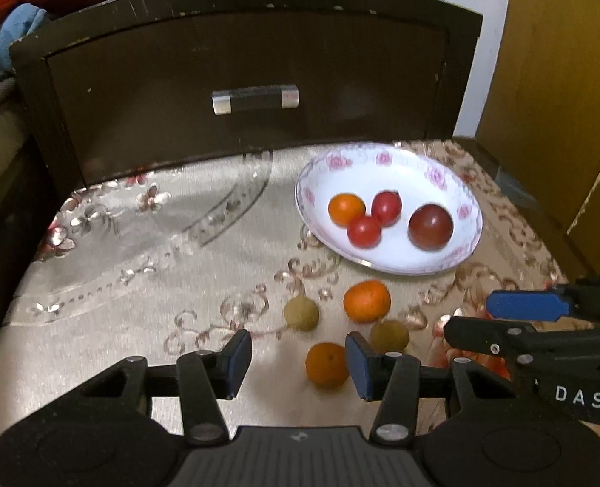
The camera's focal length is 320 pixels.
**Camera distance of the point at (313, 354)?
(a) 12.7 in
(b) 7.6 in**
b

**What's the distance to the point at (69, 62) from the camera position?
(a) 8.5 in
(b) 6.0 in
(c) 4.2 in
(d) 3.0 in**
a

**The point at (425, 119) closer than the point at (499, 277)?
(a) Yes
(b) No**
b

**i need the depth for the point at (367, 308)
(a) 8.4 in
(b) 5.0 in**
a

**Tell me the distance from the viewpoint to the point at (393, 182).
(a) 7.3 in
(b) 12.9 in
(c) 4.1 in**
b

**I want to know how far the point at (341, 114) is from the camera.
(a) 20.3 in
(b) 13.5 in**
b

